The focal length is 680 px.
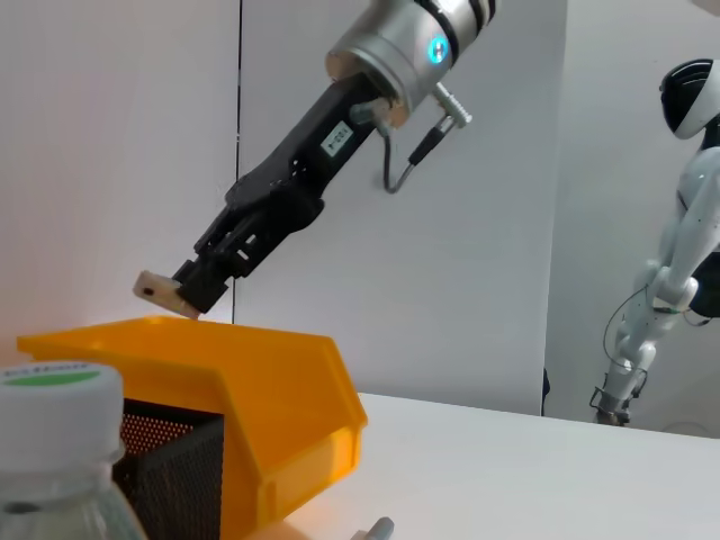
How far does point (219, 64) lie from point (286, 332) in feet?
1.44

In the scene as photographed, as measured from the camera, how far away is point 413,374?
2.807ft

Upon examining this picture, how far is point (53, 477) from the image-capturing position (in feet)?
0.48

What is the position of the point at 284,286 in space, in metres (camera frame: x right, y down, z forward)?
(-0.090, 0.018, 0.896)

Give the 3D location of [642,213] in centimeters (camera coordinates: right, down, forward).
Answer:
(108.4, -22.3, 258.0)

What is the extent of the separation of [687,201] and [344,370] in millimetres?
1597

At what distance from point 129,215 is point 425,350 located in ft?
1.26

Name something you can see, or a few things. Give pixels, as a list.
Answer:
- eraser (159, 294)

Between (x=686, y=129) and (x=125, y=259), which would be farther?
(x=686, y=129)

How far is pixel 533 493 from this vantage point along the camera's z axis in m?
0.55

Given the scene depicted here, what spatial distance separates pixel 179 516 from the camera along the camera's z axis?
0.33 metres

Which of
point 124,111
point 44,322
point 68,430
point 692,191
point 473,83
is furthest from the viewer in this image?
point 692,191

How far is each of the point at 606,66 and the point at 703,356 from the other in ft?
3.61

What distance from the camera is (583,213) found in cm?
261.7

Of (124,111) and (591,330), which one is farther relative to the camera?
(591,330)

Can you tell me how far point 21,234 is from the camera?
22.24 inches

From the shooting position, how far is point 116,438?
16.0 cm

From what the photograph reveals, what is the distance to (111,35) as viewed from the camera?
651 millimetres
